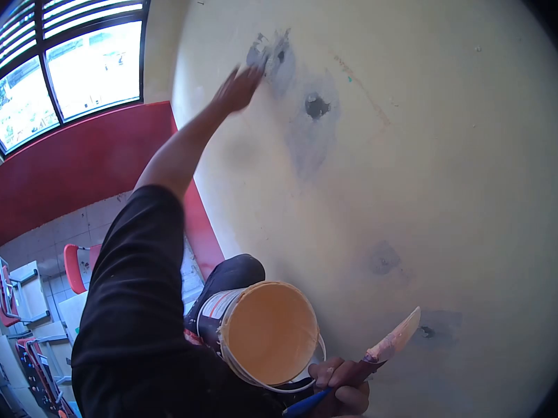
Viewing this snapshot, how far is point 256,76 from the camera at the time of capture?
0.446 meters

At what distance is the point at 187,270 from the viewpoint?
193.1cm

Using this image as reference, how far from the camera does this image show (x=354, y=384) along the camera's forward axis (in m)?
0.179

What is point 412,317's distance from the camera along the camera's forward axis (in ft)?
0.655

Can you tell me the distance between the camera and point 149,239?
18.6cm

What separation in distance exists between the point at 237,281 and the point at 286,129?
362mm

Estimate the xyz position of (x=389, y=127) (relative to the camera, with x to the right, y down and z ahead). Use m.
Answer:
(0.160, -0.118, 0.264)

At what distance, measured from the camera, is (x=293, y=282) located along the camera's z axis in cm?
60.5

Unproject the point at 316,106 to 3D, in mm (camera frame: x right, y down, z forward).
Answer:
(70, -192, 366)

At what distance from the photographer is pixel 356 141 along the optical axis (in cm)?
31.9

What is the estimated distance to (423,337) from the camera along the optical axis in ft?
0.881

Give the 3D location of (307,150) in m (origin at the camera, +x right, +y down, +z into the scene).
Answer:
(0.057, -0.117, 0.419)

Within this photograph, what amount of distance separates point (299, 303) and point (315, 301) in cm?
18.7

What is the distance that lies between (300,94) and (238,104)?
144mm

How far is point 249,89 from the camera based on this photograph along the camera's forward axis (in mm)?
441
